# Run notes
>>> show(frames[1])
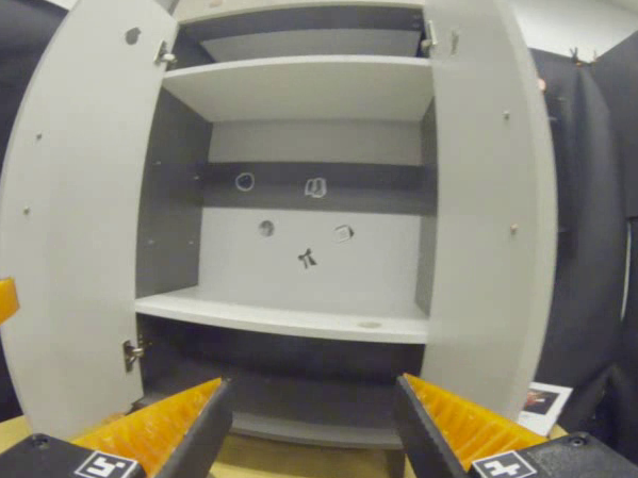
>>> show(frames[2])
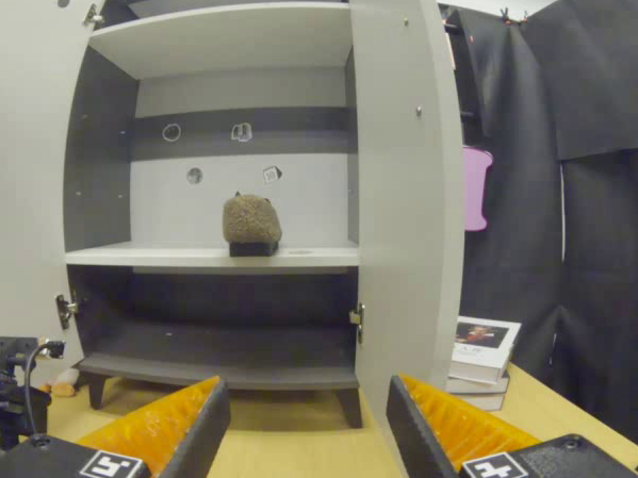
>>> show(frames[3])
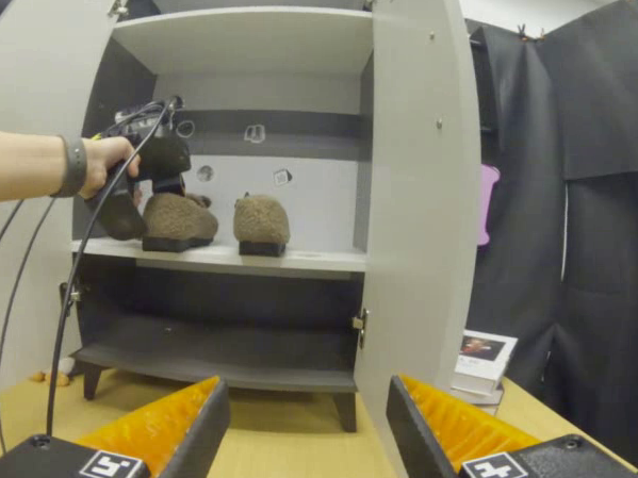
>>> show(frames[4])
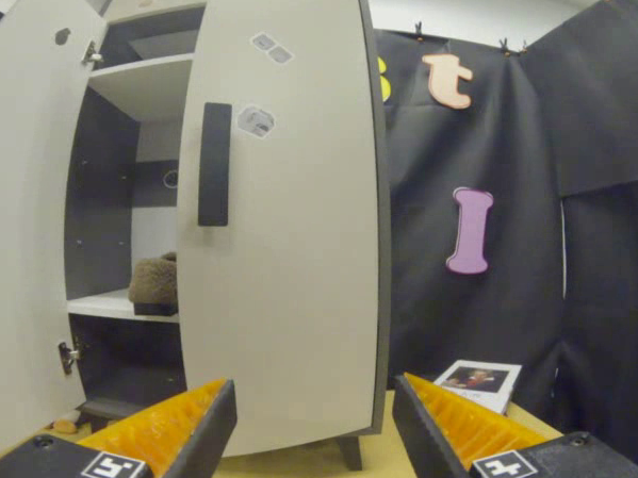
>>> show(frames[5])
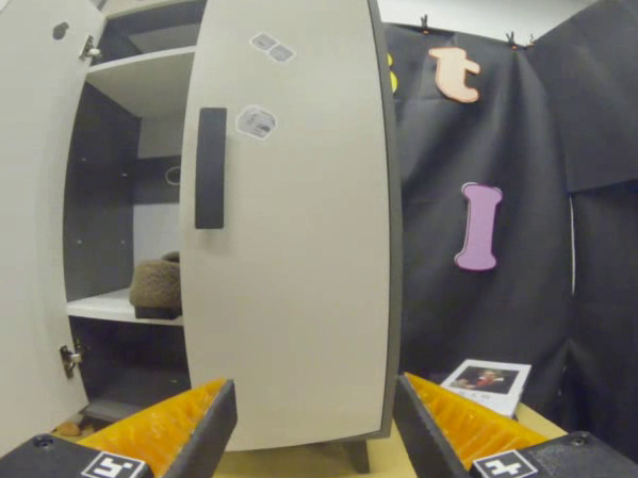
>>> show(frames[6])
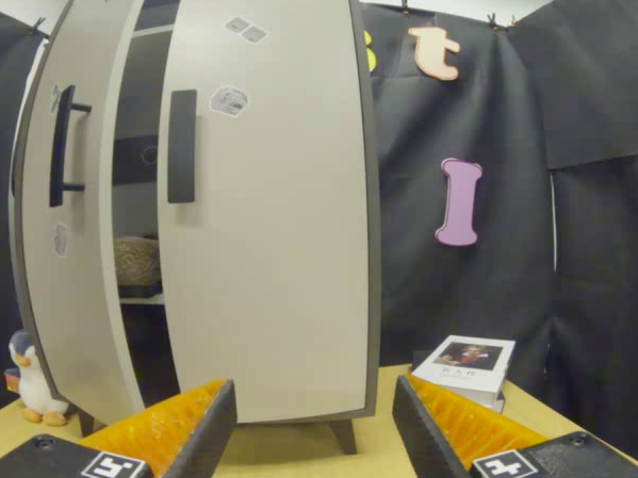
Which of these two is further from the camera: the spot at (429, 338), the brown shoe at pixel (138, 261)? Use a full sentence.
When the spot at (429, 338) and the brown shoe at pixel (138, 261) are compared by camera distance, the farther is the spot at (429, 338).
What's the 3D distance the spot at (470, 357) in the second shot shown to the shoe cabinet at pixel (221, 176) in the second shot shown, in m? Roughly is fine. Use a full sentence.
The distance separating the spot at (470, 357) in the second shot shown and the shoe cabinet at pixel (221, 176) in the second shot shown is roughly 0.65 m.
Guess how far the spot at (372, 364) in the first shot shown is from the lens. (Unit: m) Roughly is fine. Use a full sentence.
The spot at (372, 364) in the first shot shown has a depth from the camera of 0.67 m.
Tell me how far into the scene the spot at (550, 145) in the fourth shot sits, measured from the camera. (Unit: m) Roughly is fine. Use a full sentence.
The estimated depth of the spot at (550, 145) in the fourth shot from the camera is 0.90 m.
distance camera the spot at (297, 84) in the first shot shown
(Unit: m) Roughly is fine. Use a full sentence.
The depth of the spot at (297, 84) in the first shot shown is 0.55 m.
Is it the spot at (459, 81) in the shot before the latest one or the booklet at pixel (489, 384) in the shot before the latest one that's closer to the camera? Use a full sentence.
Of the spot at (459, 81) in the shot before the latest one and the booklet at pixel (489, 384) in the shot before the latest one, the camera is closer to the booklet at pixel (489, 384) in the shot before the latest one.
